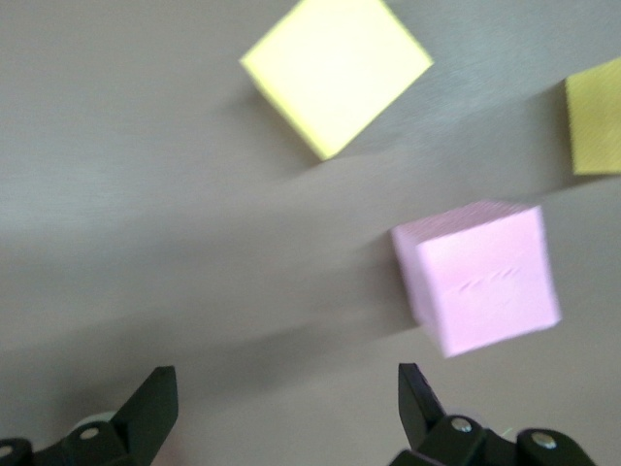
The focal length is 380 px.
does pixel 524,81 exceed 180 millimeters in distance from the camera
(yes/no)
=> yes
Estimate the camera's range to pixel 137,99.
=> 226 millimeters
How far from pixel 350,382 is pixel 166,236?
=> 157 millimeters
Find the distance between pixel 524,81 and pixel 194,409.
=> 302 millimeters
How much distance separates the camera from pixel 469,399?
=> 262 millimeters
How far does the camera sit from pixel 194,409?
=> 259 millimeters
